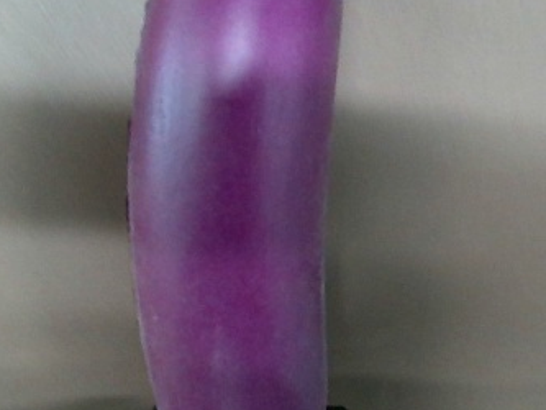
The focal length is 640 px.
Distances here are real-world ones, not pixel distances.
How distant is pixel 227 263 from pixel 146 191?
19 mm

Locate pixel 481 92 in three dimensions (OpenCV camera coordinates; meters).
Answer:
(0.054, -0.029, 0.163)

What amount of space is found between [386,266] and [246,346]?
0.062m

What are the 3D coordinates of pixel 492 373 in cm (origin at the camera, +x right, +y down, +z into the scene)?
(6.4, 4.9, 18.4)

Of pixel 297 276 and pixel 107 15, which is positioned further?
pixel 107 15

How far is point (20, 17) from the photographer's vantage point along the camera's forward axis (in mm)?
139

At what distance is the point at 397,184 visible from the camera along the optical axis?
164 mm

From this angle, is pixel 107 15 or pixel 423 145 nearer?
pixel 107 15

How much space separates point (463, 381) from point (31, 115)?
0.446 ft

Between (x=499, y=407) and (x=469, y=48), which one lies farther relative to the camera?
(x=499, y=407)

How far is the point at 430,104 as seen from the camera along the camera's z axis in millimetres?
161

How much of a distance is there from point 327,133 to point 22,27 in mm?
73

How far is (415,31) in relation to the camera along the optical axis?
0.511 ft

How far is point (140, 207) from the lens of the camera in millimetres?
116

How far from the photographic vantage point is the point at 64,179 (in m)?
0.147

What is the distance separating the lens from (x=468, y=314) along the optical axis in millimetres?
178

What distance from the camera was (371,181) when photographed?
0.162 metres
